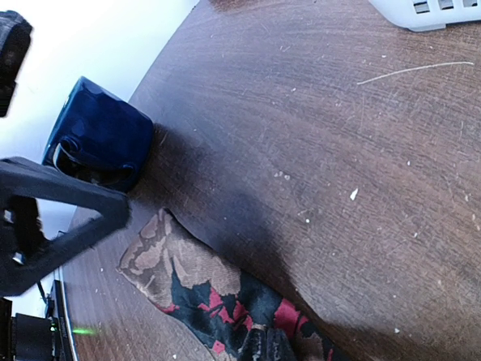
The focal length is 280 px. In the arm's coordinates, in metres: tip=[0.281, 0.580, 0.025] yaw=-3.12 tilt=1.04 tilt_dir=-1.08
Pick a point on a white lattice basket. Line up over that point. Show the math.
White lattice basket: pixel (418, 15)
Going straight down, the gripper lands at: (280, 339)
Offset right in the picture ≈ 0.090 m
Offset up in the picture ≈ 0.111 m
Picture right, in the arm's axes = (cos(yaw), sin(yaw)) = (cos(-3.12), sin(-3.12)) = (-1.000, -0.022)
Picture up, in the arm's axes = (-sin(yaw), cos(yaw)) = (0.022, -1.000)
Move = offset right × picture right + offset up × picture up = 0.090 × (-1.000, -0.022) + 0.111 × (0.022, -1.000) = (-0.088, -0.113) m
Goal = tip + move = (0.281, 0.580) + (-0.088, -0.113) = (0.193, 0.467) m
Distance to move = √((-0.088)² + (-0.113)²) = 0.143 m
Already lined up (within 0.02 m)? 0.143 ≥ 0.02, so no
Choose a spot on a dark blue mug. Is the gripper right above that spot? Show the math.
Dark blue mug: pixel (101, 137)
Going straight down, the gripper lands at: (280, 339)
Offset right in the picture ≈ -0.123 m
Offset up in the picture ≈ 0.132 m
Picture right, in the arm's axes = (cos(yaw), sin(yaw)) = (cos(-3.12), sin(-3.12)) = (-1.000, -0.022)
Picture up, in the arm's axes = (-sin(yaw), cos(yaw)) = (0.022, -1.000)
Move = offset right × picture right + offset up × picture up = -0.123 × (-1.000, -0.022) + 0.132 × (0.022, -1.000) = (0.126, -0.129) m
Goal = tip + move = (0.281, 0.580) + (0.126, -0.129) = (0.407, 0.451) m
Distance to move = √(0.126² + (-0.129)²) = 0.180 m
Lined up (within 0.02 m)? 0.180 ≥ 0.02, so no
